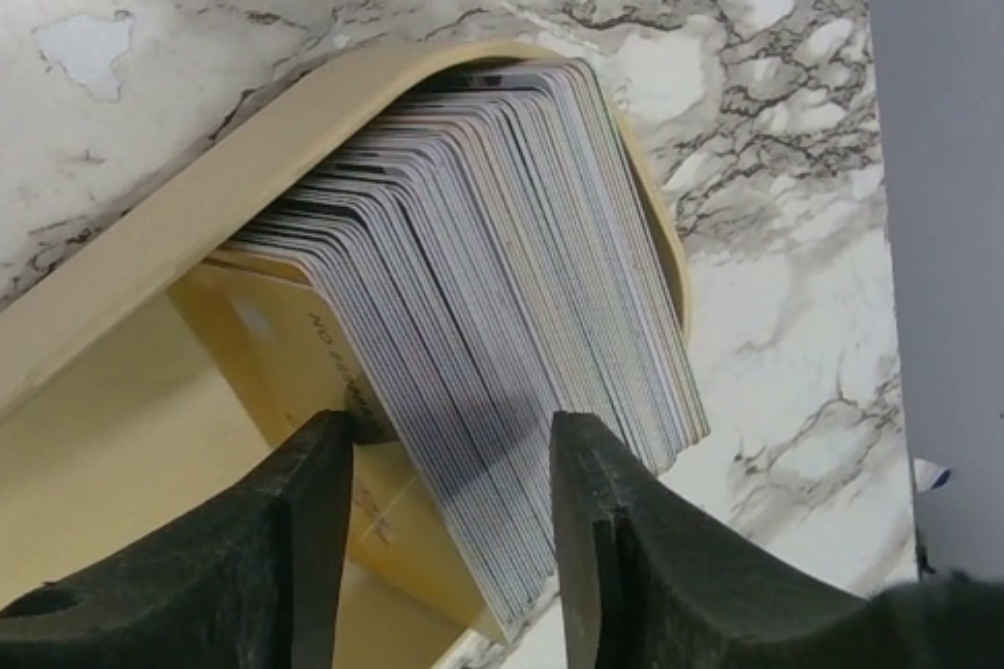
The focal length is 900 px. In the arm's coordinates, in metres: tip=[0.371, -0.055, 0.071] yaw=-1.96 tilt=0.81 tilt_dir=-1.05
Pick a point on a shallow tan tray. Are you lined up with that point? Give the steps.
Shallow tan tray: at (73, 428)
Where the gripper would land, going straight down: (455, 430)
Offset right in the image ~ -0.050 m
Offset up in the image ~ -0.007 m
Image right, in the arm's axes = (cos(yaw), sin(yaw)) = (cos(-1.96), sin(-1.96)) = (-0.379, -0.925)
Image up, in the arm's axes = (-sin(yaw), cos(yaw)) = (0.925, -0.379)
Move = offset right * image right + offset up * image up = -0.050 * (-0.379, -0.925) + (-0.007) * (0.925, -0.379) = (0.012, 0.049) m
New position = tip + move = (0.371, -0.055) + (0.012, 0.049) = (0.383, -0.006) m
Distance to move = sqrt(0.012**2 + 0.049**2) = 0.050 m
Lined up (within 0.02 m)? 0.050 >= 0.02, so no
